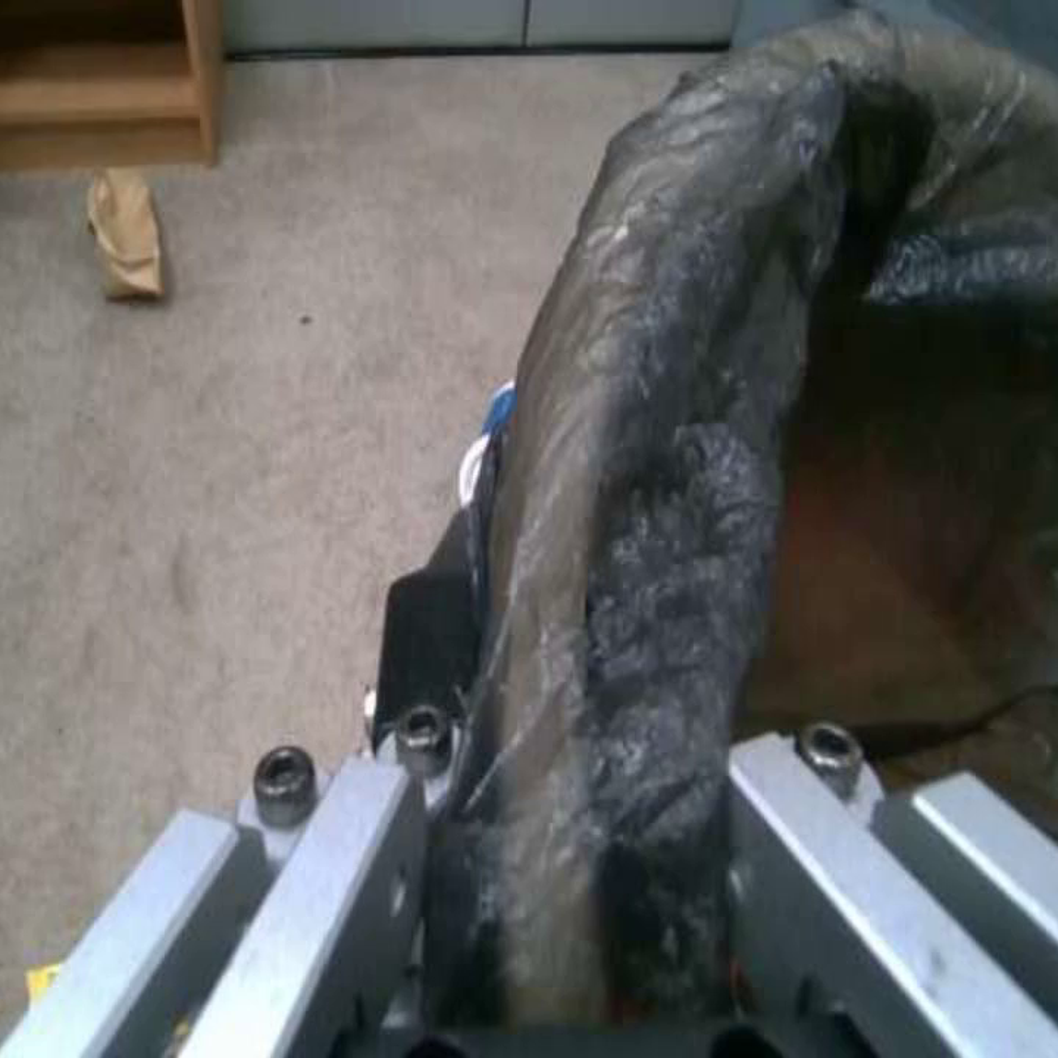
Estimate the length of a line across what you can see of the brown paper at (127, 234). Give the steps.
True size ≈ 7.6 cm
Edges: (97, 241), (157, 228)
Size in pixels = √((157 − 97)² + (241 − 228)²) = 61 px
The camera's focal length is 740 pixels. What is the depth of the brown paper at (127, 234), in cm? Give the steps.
Distance = focal length × true size / size in pixels = 740 × 7.6 / 61 = 92.2 cm
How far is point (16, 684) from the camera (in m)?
0.636
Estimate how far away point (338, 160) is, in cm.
119.8
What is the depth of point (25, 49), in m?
1.181
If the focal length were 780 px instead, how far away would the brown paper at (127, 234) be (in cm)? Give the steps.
Distance = focal length × true size / size in pixels = 780 × 7.6 / 61 = 97.2 cm
